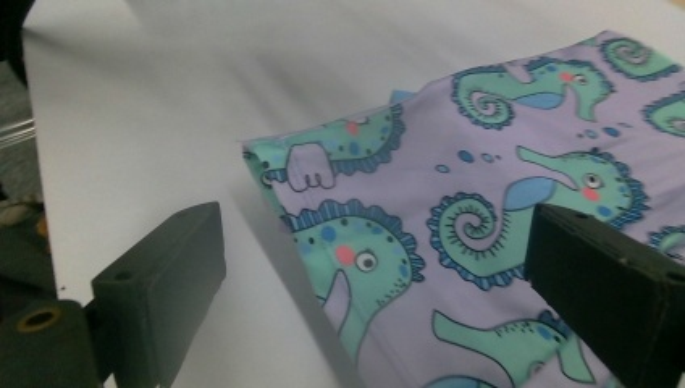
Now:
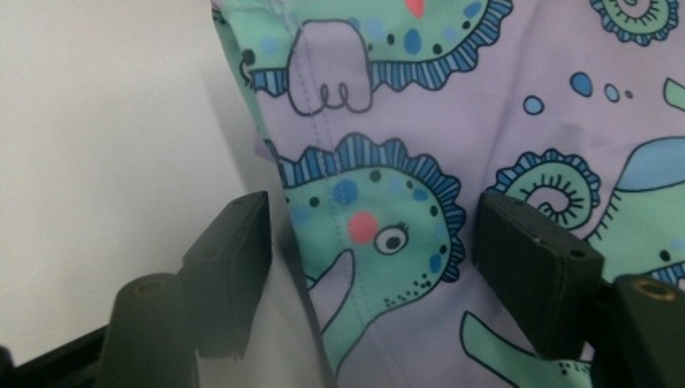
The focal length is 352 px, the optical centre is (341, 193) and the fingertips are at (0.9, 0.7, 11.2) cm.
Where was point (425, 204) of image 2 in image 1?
[382, 235]
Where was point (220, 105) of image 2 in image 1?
[246, 211]
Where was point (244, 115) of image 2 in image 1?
[263, 211]
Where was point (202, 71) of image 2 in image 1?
[229, 188]
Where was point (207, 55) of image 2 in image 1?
[231, 179]
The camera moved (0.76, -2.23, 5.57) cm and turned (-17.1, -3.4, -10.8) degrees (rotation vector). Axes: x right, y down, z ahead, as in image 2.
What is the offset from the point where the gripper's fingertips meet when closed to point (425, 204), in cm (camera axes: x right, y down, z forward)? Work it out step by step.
Same point in image 1: (382, 235)
Lens distortion: small
Without the rotation = (382, 235) rotated by (17.1, 3.4, 10.8) degrees = (405, 139)
Parallax in y = 139 - 204 = -65 px
Pixels from centre = 139 - 193 = -54 px
Depth = (focal length * move down - pixels from centre * move ahead) / parallax = (352 * (-2.23) - (-54) * 5.57) / (-65) = (-784.96 - (-300.78)) / (-65) = -484.18 / (-65) = 7.4 cm
Right of the camera = (x - centre x) * depth / focal length = (425 - 341) * 7.4 / 352 = 1.8 cm
Down from the camera = (y - centre y) * depth / focal length = (204 - 193) * 7.4 / 352 = 0.2 cm
Offset = (right, down, depth) - fingertips = (1.8, 0.2, 7.4) - (0.9, 0.7, 11.2) = (0.9, -0.5, -3.8) cm
Is that point where the fingertips would close? maybe
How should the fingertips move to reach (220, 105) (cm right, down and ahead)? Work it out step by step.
Same point in image 1: (246, 211)
Lens distortion: small
Without the rotation = (246, 211) rotated by (17.1, 3.4, 10.8) degrees = (273, 88)
Parallax in x = 273 - 220 = 53 px
Pixels from centre = 273 - 341 = -68 px
Depth = (focal length * move right - pixels from centre * move ahead) / parallax = (352 * 0.76 - (-68) * 5.57) / 53 = (267.52 - (-378.76)) / 53 = 646.28 / 53 = 12.2 cm
Right of the camera = (x - centre x) * depth / focal length = (220 - 341) * 12.2 / 352 = -4.2 cm
Down from the camera = (y - centre y) * depth / focal length = (105 - 193) * 12.2 / 352 = -3.0 cm
Offset = (right, down, depth) - fingertips = (-4.2, -3.0, 12.2) - (0.9, 0.7, 11.2) = (-5.1, -3.7, 1.0) cm
Is that point where the fingertips would close? no
